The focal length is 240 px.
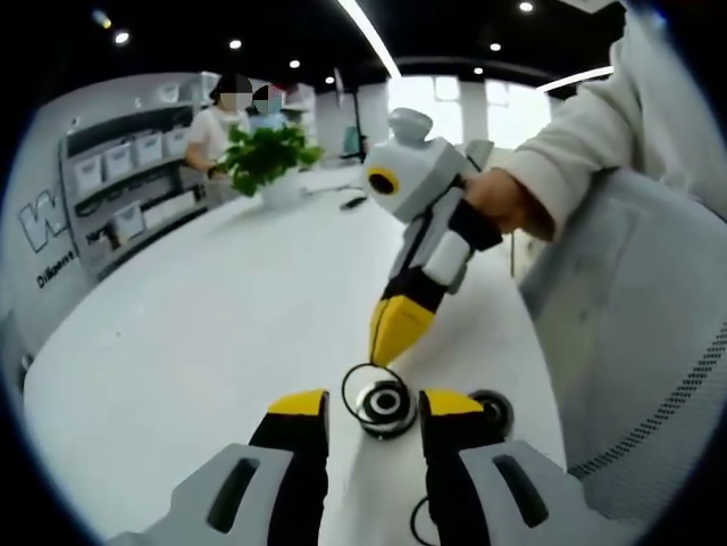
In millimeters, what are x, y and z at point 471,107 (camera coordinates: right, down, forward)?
(2030, -3441, 3603)

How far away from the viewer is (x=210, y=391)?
0.174 meters

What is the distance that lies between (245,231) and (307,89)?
4460 millimetres

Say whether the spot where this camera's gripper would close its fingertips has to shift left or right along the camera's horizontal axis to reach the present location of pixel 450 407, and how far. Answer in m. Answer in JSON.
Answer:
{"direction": "right", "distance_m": 0.029}

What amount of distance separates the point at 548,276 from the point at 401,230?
28.8 cm

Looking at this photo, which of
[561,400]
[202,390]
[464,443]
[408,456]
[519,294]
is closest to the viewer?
[464,443]

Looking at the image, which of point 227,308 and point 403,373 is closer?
point 403,373

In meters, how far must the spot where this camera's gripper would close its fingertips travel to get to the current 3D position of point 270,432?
0.061

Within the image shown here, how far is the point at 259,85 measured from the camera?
259.5 centimetres

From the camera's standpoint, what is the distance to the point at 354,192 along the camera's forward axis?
79.4 cm

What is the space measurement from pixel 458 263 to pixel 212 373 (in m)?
0.244

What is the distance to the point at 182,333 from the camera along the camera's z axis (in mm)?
244

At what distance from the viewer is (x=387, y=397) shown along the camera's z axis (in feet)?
0.504

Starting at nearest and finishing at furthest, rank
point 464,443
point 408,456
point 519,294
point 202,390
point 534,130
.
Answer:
point 464,443 → point 408,456 → point 202,390 → point 519,294 → point 534,130

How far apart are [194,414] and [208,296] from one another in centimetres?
21.6

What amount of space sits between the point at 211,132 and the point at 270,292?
1445 mm

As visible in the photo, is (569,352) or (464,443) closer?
(464,443)

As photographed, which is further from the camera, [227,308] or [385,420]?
[227,308]

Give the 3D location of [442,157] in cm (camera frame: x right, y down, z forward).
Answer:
(5.4, -9.2, 16.0)

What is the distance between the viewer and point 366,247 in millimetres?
403

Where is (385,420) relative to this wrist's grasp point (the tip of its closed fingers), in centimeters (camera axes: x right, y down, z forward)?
(0.7, 3.5, 2.6)

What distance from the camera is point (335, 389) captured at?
18.1 cm

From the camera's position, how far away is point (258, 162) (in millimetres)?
608

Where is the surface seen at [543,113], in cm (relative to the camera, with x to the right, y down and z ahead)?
(357.9, -344.3, 309.6)

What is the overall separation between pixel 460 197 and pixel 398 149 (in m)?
0.059

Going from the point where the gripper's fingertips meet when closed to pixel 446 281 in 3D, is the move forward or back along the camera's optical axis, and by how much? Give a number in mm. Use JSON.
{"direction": "forward", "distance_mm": 35}

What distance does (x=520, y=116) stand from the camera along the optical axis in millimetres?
3355
